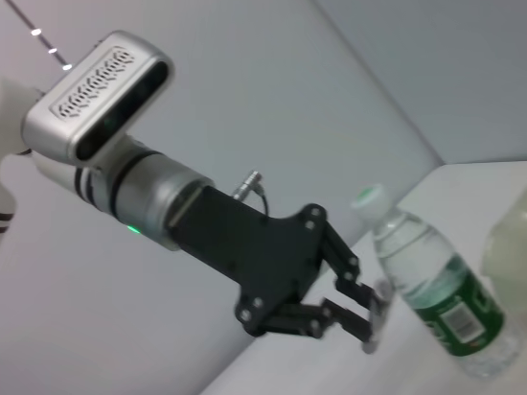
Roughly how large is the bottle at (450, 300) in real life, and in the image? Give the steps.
Actual size ≈ 18.1 cm
Edges: (361, 192), (506, 367)
Size in the image = √((506 − 361)² + (367 − 192)²) = 227 px
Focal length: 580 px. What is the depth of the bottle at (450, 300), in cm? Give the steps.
Depth = focal length × actual size / size in the image = 580 × 18.1 / 227 = 46.2 cm
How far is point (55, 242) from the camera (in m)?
0.811
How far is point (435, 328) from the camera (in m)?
0.469
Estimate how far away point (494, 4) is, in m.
0.625
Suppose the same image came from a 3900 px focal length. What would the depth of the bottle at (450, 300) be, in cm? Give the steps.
Depth = focal length × actual size / size in the image = 3900 × 18.1 / 227 = 311.0 cm
